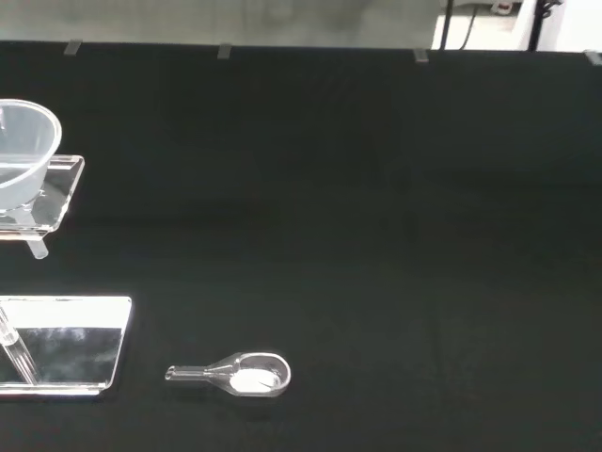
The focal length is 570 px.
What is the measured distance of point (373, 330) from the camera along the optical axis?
0.545 meters

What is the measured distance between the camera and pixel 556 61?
93.1 cm

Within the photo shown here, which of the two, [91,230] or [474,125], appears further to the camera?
[474,125]

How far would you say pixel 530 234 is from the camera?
0.647 meters

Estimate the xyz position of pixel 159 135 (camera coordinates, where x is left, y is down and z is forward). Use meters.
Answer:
(0.188, -0.120, 0.751)

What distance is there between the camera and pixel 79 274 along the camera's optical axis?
579 mm

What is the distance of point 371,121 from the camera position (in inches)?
31.21

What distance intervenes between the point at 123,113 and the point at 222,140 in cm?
14.8

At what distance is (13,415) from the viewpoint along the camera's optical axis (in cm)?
47.1

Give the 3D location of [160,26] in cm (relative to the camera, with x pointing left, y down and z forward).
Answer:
(30.0, -42.0, 121.4)

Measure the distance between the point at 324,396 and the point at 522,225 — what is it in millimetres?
319

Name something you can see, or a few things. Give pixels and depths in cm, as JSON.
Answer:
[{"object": "stand", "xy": [66, 348], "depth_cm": 51.5}]

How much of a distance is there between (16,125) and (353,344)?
33.0 centimetres

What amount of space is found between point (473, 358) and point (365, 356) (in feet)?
0.325

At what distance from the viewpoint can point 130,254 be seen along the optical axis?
60.1cm

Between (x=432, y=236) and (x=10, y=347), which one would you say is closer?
(x=10, y=347)

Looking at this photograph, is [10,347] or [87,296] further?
[87,296]

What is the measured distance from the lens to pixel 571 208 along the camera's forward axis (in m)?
0.680
